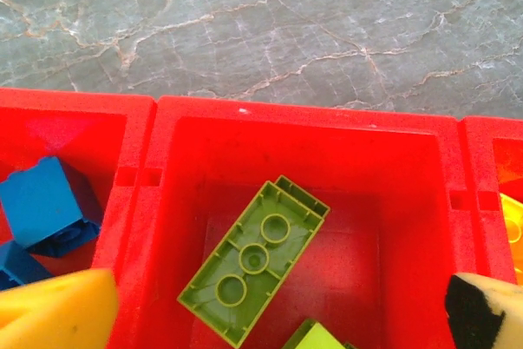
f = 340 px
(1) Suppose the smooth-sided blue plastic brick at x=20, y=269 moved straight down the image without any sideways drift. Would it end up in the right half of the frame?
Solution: No
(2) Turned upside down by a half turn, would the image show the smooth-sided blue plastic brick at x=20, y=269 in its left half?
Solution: No
